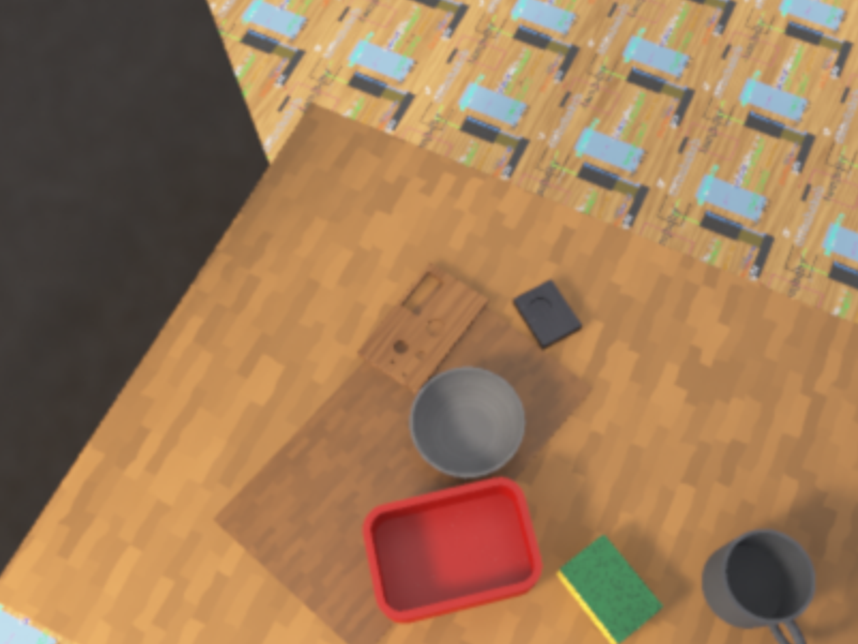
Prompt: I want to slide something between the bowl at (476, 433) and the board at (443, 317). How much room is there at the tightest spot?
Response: 2.2 cm.

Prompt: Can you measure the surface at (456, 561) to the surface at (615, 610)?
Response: 17.1 cm.

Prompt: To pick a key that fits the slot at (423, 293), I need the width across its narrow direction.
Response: 2.6 cm.

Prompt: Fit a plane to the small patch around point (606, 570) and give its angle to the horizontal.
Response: 0°.

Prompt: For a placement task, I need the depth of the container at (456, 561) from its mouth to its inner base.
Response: 4.6 cm.

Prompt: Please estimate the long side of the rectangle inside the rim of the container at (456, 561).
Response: 15.4 cm.

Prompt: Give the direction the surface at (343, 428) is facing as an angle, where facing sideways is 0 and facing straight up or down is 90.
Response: 90°.

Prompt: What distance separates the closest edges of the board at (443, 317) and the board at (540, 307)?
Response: 2.8 cm.

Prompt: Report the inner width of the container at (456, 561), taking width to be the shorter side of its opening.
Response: 10.2 cm.

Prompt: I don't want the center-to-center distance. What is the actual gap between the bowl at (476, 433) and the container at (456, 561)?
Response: 0.9 cm.

